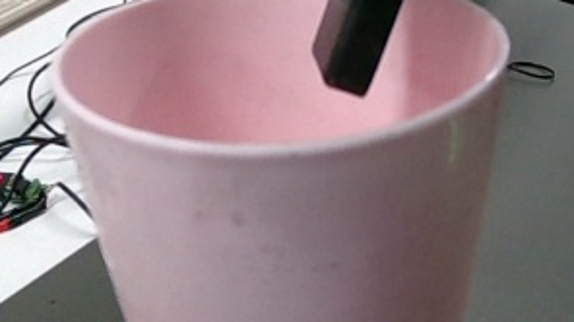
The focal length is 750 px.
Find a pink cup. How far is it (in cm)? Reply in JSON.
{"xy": [286, 220], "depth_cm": 9.1}
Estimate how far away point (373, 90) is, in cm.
14.5
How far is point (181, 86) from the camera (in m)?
0.142
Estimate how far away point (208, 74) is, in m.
0.145
